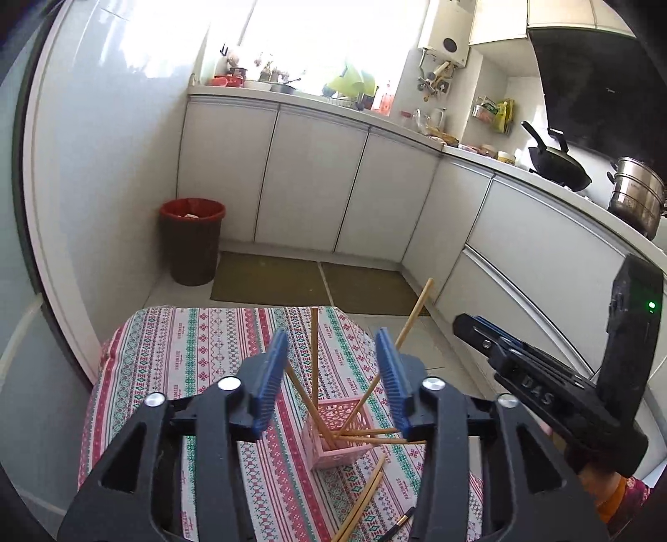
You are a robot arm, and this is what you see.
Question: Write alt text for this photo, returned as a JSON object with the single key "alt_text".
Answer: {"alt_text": "A robot gripper above a patterned cloth with a small pink basket and wooden sticks, in a kitchen with white cabinets."}

Question: If you measured from the camera, how much farther would the patterned tablecloth at x=188, y=355 be than the pink lattice basket at x=340, y=434 in mm? No need to be exact.
Answer: Roughly 108 millimetres

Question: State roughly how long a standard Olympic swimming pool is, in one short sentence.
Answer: An Olympic swimming pool is 50 metres long.

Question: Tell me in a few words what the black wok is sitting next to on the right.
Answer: A stacked, shiny metal pot

Question: For this image, is the red bin at x=194, y=240 less than 2000 millimetres away from the camera?
Answer: Yes

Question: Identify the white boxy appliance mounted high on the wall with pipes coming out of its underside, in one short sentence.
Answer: It looks like a wall-mounted water heater or boiler.

Question: Does point x=478, y=130 sit beyond the 2500 millimetres mark from the camera?
Answer: No

Question: Range to point x=487, y=234 in mm? No need to be exact.
Answer: Roughly 844 millimetres

